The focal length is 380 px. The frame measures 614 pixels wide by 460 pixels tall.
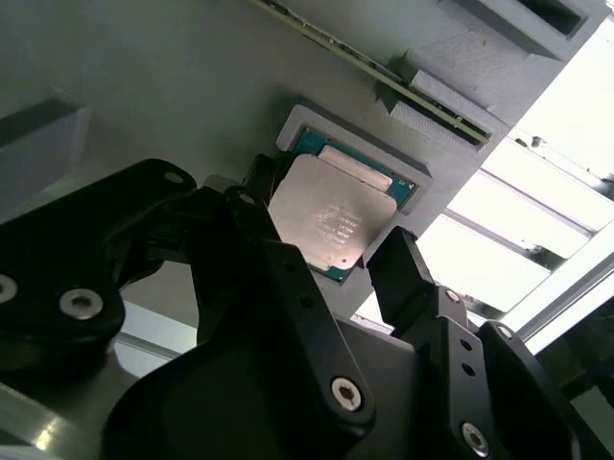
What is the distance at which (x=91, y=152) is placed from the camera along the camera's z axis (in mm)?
152

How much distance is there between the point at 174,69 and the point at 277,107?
3.9cm

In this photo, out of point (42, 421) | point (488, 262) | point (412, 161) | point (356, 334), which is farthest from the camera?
point (488, 262)

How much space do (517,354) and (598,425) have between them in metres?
1.79

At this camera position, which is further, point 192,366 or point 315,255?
point 315,255

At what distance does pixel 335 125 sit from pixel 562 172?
0.10 metres

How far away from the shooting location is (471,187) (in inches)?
6.28

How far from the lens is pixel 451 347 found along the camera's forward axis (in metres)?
0.09

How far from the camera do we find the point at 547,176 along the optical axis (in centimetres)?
15.6

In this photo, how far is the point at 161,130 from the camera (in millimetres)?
146

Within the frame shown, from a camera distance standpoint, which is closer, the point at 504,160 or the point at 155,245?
the point at 155,245

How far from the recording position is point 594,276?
0.591ft

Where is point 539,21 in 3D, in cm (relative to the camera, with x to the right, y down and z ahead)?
(6.2, -5.5, 9.9)

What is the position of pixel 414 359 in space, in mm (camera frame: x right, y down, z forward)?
(26, 31, 89)

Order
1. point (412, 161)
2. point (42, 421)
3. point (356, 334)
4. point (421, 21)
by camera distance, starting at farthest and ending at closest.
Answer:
point (412, 161) > point (421, 21) > point (356, 334) > point (42, 421)

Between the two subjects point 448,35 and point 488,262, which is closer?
point 448,35

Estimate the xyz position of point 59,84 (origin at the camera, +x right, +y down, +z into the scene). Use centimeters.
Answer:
(-9.1, -5.3, 13.8)

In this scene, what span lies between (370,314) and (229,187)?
117 millimetres

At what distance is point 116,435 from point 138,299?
154mm

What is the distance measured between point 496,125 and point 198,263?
0.317ft

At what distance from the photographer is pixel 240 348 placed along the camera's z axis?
0.236 ft

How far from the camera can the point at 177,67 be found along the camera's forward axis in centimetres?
13.3

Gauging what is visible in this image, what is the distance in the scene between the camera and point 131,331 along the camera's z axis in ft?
0.70
